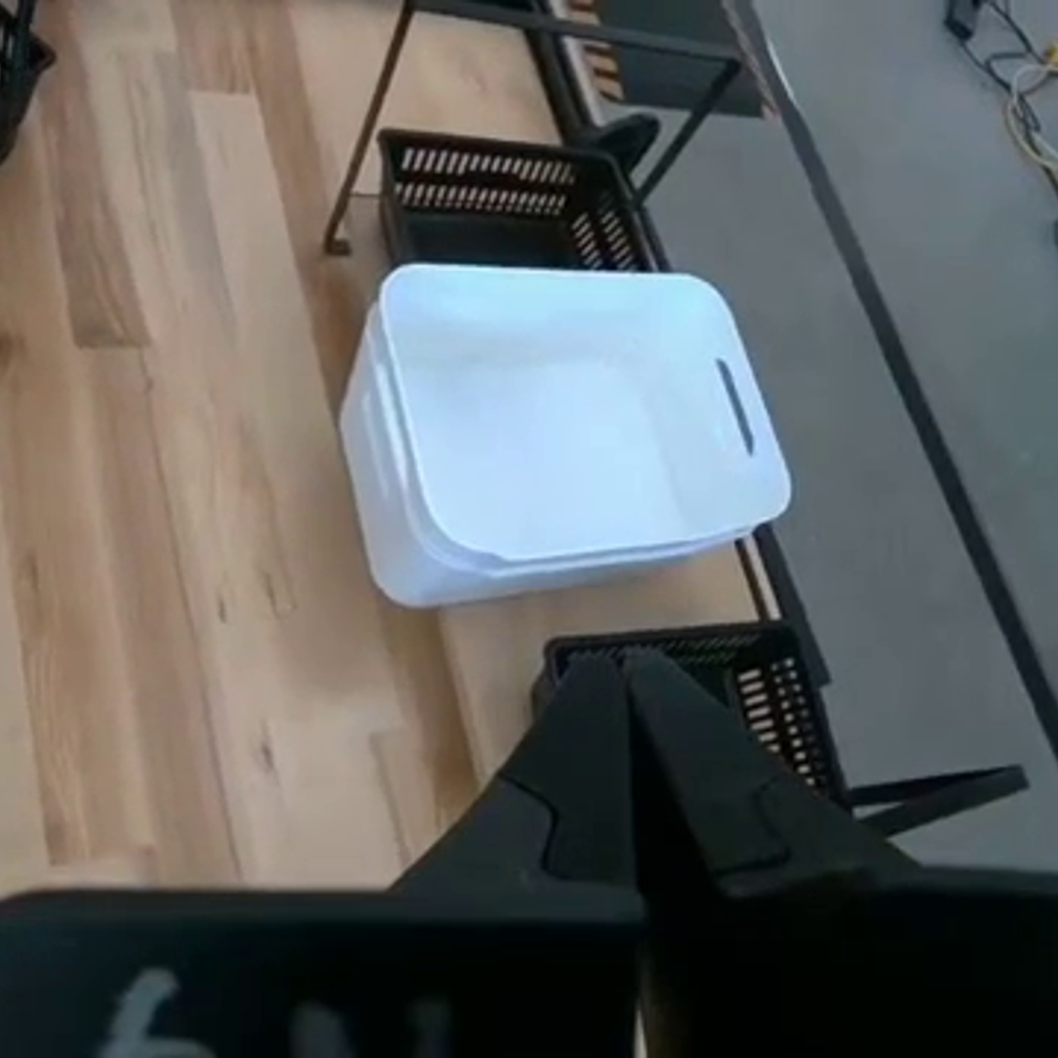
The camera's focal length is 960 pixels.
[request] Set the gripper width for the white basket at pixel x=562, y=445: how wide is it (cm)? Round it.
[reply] That'd be about 15 cm.
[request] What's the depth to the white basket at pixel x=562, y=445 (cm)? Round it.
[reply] Close to 51 cm.
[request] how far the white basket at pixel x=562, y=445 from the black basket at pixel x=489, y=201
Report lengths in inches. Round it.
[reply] roughly 7 in
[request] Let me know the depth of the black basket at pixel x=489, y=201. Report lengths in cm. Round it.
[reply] It's 60 cm away.
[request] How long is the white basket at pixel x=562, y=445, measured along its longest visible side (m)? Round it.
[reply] Roughly 0.21 m.
